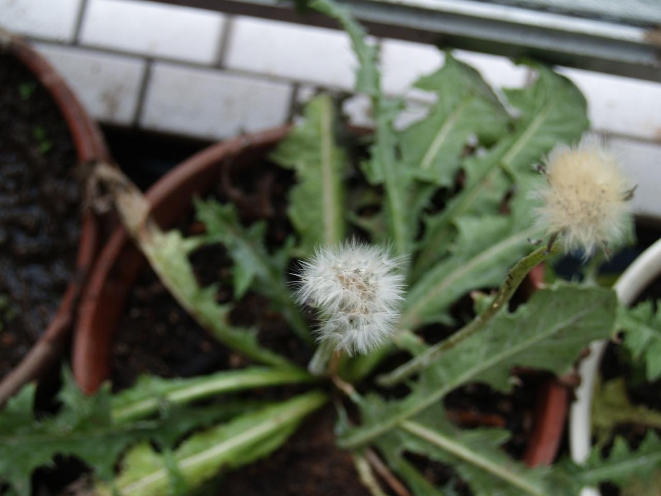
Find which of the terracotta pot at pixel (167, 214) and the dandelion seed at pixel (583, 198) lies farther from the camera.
the terracotta pot
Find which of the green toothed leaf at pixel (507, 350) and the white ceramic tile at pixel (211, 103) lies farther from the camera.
the white ceramic tile
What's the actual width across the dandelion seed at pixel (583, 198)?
30 mm
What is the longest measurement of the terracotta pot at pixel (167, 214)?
236 mm
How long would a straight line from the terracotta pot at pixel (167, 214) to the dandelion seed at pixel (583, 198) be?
234 mm
